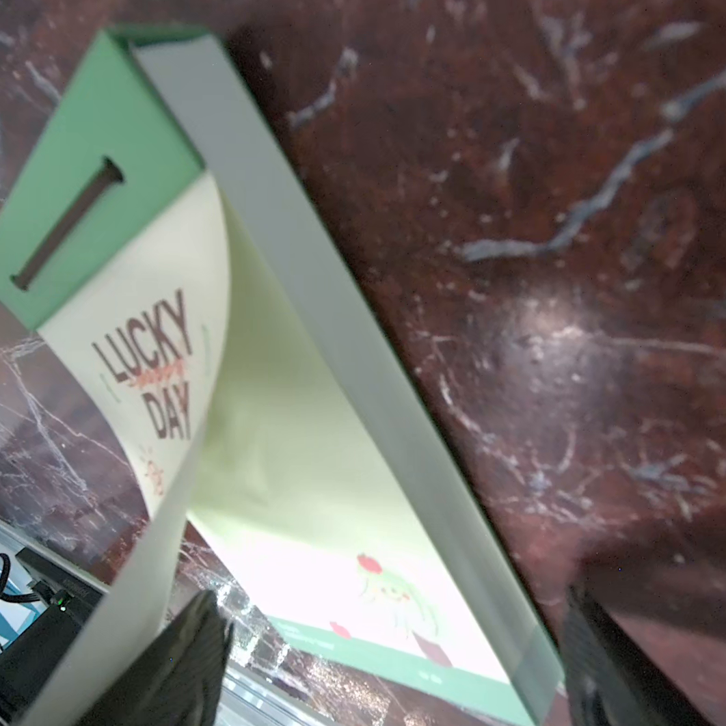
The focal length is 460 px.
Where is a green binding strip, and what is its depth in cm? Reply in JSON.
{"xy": [114, 122], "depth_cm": 6.5}
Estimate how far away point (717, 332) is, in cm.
6.0
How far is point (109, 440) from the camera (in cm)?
18.4
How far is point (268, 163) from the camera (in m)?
0.071
